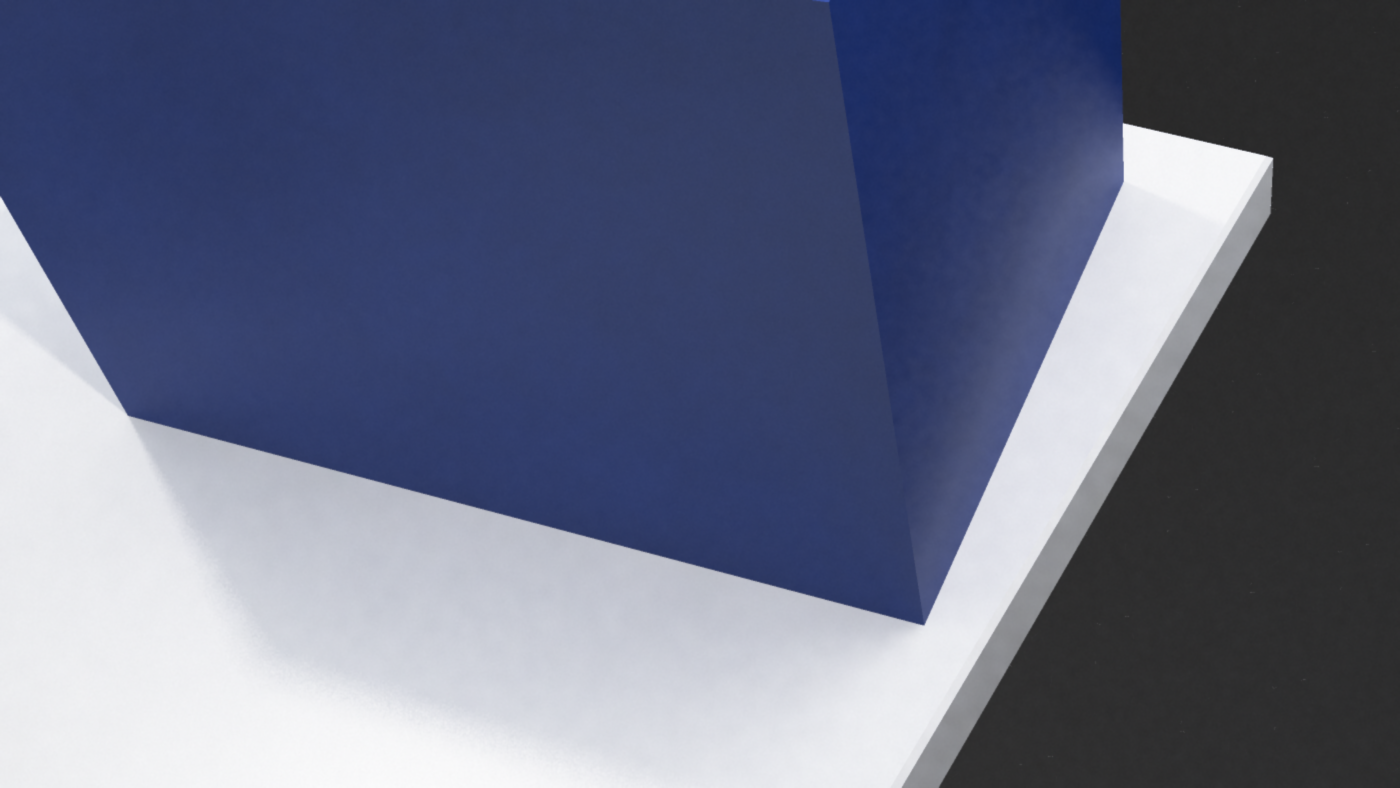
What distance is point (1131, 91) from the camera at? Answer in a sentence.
It's about 2078 mm away.
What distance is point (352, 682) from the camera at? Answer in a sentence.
It's about 578 mm away.
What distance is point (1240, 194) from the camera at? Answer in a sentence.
It's about 654 mm away.
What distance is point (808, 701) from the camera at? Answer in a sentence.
It's about 544 mm away.
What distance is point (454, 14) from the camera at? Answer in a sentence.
It's about 450 mm away.
